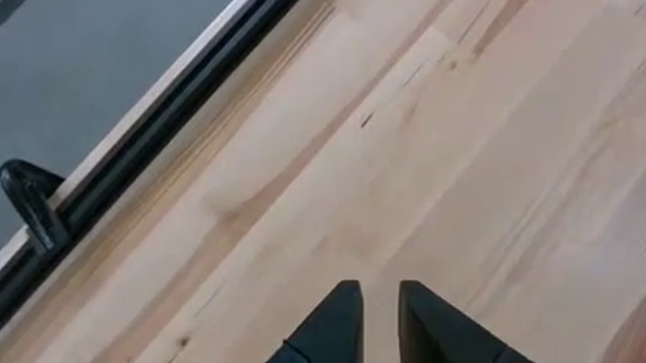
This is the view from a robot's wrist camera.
For the log: distance between the point at (437, 50) and the point at (249, 93)?
A) 14.2 centimeters
B) 7.2 centimeters
C) 3.6 centimeters
A

How far off is the point at (41, 7) from the point at (607, 362)?
A) 181.6 centimeters
B) 295.8 centimeters
A

Tell me if the point at (640, 36) is nearer to the camera than 20 centimeters.
A) Yes
B) No
B

How far into the scene is the point at (122, 88), counting from the camera?
A) 146.9 centimeters
B) 68.1 centimeters
A

From where this photo was taken, how far away is the point at (249, 93)?
A) 9.0 centimeters
B) 18.8 centimeters
C) 4.4 centimeters
D) 39.1 centimeters
D

In terms of distance to the camera, which is greater: the point at (41, 7) or the point at (261, 99)?
A) the point at (41, 7)
B) the point at (261, 99)
A

Camera distance of the point at (607, 362)?
A) 28.9 centimeters
B) 17.4 centimeters
A

